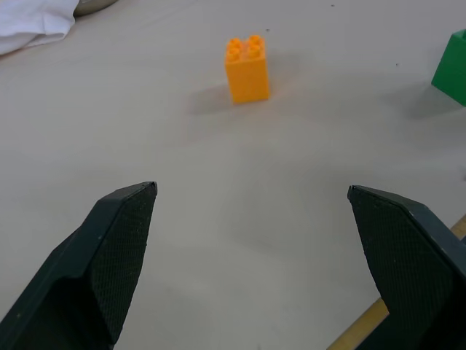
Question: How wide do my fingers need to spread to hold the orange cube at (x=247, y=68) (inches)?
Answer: About 1.3 inches

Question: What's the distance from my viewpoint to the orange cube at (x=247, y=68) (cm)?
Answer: About 22.4 centimetres

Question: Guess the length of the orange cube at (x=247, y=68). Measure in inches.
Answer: About 2.0 inches

